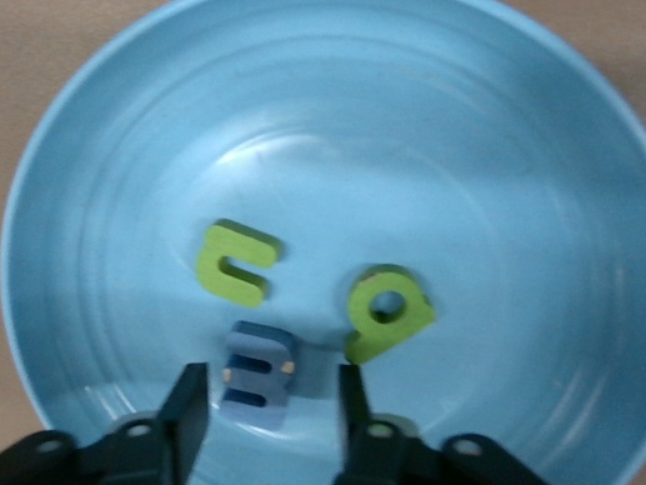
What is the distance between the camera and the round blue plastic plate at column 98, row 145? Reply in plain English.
The round blue plastic plate at column 98, row 145 sits 14.2 cm from the camera.
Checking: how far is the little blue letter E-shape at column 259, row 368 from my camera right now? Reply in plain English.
The little blue letter E-shape at column 259, row 368 has a depth from the camera of 16.5 cm.
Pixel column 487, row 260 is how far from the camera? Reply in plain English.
Measured from the camera, pixel column 487, row 260 is 15.2 cm away.
